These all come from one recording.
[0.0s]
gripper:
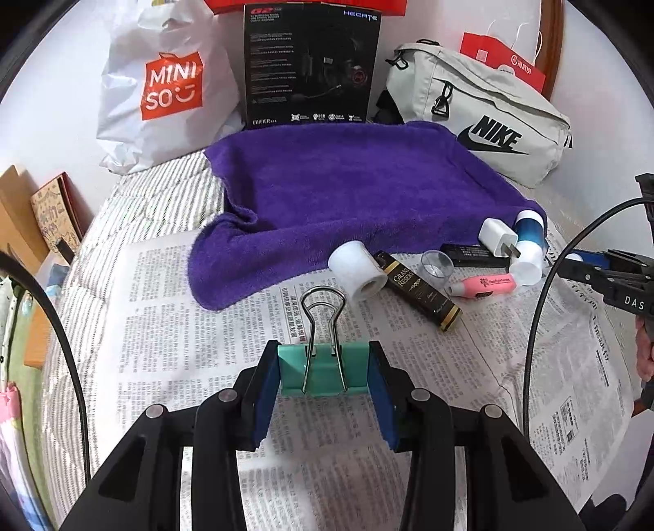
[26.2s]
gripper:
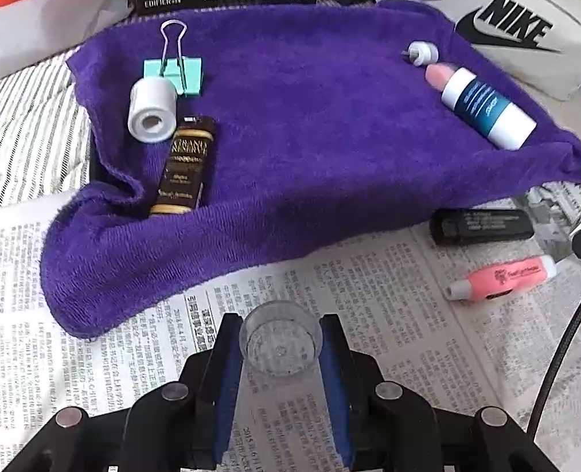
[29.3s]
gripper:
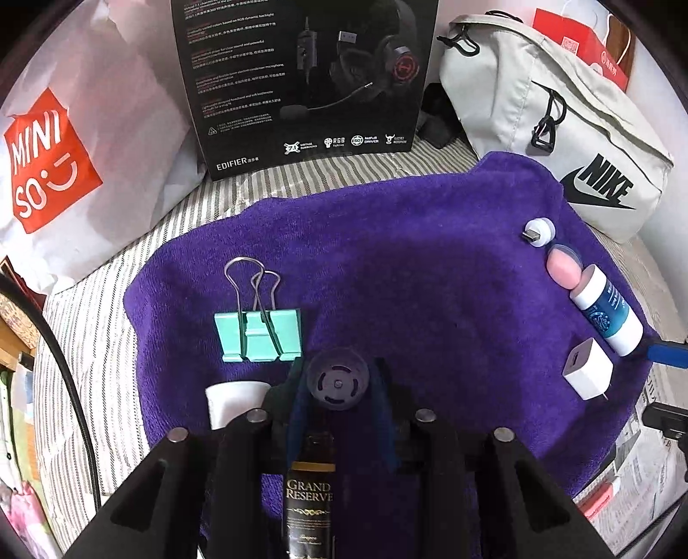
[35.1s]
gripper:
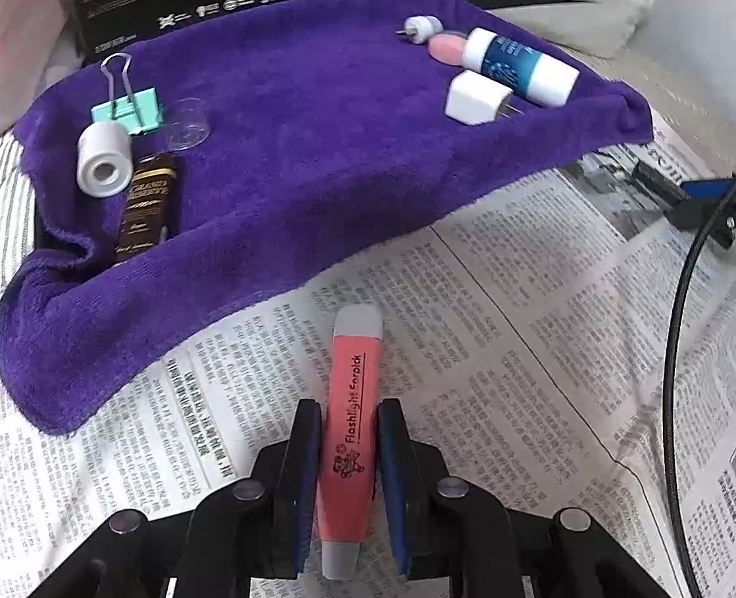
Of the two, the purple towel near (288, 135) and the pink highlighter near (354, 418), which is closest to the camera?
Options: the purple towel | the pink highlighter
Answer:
the pink highlighter
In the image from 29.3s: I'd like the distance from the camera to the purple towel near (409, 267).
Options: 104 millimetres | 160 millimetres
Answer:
160 millimetres
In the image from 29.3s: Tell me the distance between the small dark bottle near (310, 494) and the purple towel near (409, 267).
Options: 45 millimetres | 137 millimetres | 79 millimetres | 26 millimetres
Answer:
137 millimetres
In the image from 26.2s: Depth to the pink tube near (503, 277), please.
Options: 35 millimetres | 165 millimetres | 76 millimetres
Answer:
165 millimetres
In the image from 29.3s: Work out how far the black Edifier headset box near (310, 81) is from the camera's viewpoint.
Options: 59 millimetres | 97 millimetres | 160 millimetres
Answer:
160 millimetres
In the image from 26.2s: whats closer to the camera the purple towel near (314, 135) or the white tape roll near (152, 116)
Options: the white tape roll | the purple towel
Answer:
the white tape roll
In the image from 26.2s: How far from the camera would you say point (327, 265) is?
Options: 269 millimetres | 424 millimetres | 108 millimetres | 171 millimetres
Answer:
171 millimetres
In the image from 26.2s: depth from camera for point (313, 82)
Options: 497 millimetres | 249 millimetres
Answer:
249 millimetres
